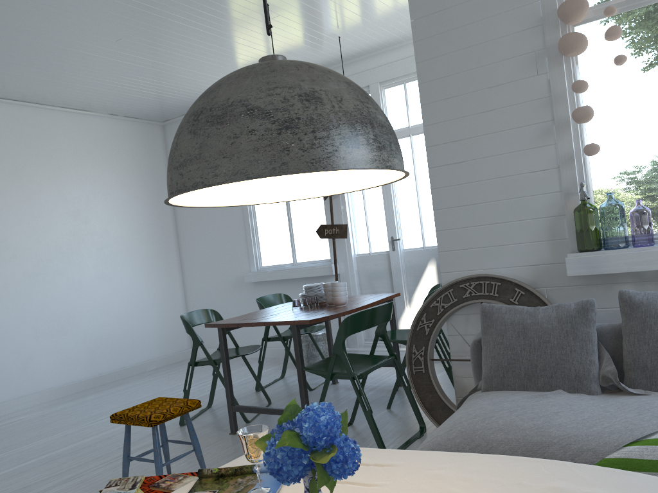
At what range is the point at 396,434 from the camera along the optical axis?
4.22m

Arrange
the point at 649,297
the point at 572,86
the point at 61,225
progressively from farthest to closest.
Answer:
1. the point at 61,225
2. the point at 572,86
3. the point at 649,297

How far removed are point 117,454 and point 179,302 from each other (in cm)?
437

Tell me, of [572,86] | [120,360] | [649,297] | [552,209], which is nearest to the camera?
[649,297]

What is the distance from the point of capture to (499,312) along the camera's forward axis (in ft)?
10.7

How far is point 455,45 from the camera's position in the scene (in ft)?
12.5

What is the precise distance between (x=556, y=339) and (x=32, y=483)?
374cm

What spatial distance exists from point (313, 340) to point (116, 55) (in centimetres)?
368

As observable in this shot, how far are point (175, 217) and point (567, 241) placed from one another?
658cm

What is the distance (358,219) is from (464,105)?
11.1ft

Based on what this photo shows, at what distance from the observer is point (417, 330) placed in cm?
404

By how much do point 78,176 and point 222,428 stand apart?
4388mm

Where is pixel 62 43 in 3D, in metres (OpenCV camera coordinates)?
(-2.54, -2.03, 5.41)

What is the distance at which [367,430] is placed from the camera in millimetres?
4389

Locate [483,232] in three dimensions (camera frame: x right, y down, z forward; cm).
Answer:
(104, -17, 382)

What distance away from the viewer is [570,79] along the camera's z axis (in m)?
3.47

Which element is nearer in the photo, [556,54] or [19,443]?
[556,54]

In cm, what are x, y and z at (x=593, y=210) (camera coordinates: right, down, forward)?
(289, -50, 623)

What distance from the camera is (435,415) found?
154 inches

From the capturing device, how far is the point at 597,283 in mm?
3462

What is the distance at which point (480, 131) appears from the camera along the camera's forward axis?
12.4 feet

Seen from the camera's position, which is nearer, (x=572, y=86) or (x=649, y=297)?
(x=649, y=297)

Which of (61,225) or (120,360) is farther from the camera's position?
(120,360)
